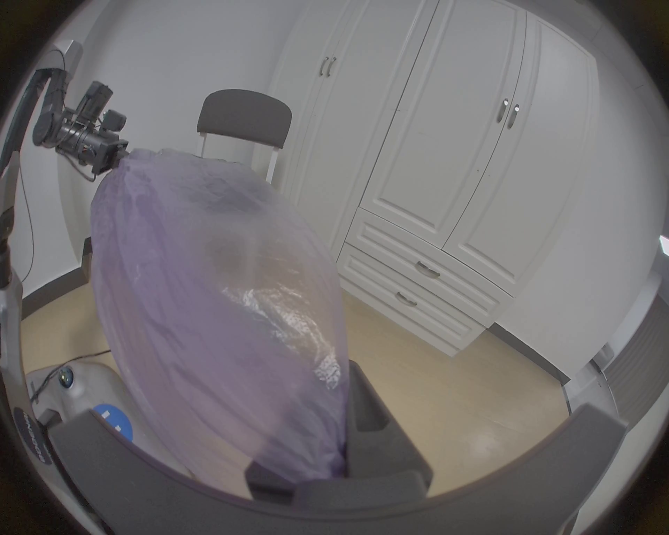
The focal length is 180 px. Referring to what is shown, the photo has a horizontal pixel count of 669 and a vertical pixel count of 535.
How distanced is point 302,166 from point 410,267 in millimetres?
721

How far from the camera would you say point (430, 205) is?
0.633 metres

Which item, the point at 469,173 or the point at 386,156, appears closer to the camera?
the point at 469,173

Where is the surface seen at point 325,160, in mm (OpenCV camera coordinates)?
(-46, -505, 777)

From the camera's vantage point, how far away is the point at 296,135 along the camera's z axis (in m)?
0.794

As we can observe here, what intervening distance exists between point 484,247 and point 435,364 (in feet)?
1.889

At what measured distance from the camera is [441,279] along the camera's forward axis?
698 millimetres

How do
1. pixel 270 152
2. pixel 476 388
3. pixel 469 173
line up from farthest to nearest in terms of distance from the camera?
pixel 270 152
pixel 476 388
pixel 469 173

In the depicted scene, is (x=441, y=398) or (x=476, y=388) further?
(x=476, y=388)

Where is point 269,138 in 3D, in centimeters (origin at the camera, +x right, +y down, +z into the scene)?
(-27.1, -53.6, 62.5)

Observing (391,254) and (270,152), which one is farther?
(270,152)

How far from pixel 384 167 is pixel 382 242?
321 millimetres

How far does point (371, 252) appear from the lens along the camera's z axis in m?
0.827

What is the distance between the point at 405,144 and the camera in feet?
1.938

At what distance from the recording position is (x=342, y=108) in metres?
0.641

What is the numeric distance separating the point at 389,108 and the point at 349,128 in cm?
18.9

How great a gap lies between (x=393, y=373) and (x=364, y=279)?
0.452 metres

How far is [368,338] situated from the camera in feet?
2.524

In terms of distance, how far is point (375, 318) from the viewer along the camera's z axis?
884 millimetres

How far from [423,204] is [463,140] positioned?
0.292 meters

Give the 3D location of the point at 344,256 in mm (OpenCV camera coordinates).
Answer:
(50, -58, 915)

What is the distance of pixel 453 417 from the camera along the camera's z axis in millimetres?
520

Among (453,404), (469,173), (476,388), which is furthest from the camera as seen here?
(476,388)
